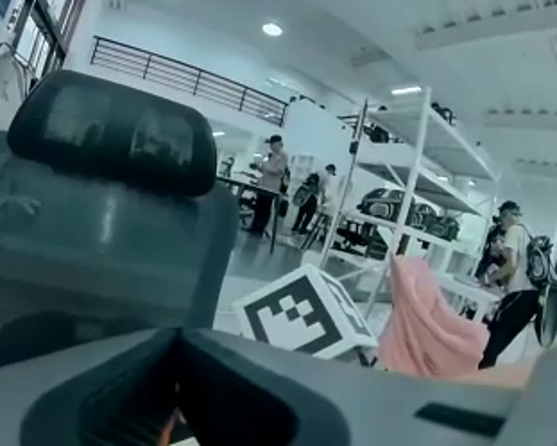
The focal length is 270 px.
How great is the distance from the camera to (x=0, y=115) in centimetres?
123.7

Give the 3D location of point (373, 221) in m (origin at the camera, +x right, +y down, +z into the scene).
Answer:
(0.728, -0.009, 2.182)

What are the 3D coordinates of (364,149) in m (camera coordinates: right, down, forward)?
(0.780, -0.631, 2.468)

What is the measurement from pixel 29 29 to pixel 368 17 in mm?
4206

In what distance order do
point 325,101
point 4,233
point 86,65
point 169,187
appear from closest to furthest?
point 4,233
point 169,187
point 86,65
point 325,101

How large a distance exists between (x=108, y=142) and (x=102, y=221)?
0.440ft

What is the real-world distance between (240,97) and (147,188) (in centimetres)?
515.5

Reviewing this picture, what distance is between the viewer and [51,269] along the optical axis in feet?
1.028

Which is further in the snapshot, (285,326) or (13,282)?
(13,282)

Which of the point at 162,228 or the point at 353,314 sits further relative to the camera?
the point at 162,228

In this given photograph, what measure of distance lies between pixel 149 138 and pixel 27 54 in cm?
432.6

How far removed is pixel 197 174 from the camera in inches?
18.02

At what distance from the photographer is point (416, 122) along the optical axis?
216.2 cm

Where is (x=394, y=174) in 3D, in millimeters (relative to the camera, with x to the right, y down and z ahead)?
(870, -340, 2073)

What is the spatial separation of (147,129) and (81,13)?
5794 millimetres

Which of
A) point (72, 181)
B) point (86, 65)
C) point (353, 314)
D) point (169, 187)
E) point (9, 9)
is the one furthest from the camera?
point (86, 65)

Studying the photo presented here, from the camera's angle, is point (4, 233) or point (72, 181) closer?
point (4, 233)

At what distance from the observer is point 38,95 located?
257 mm

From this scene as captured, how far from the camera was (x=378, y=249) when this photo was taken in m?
5.772

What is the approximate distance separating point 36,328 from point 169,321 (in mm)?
228

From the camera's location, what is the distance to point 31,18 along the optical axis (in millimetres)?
2023

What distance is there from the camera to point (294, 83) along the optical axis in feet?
18.341

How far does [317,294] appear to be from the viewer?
18.9 cm
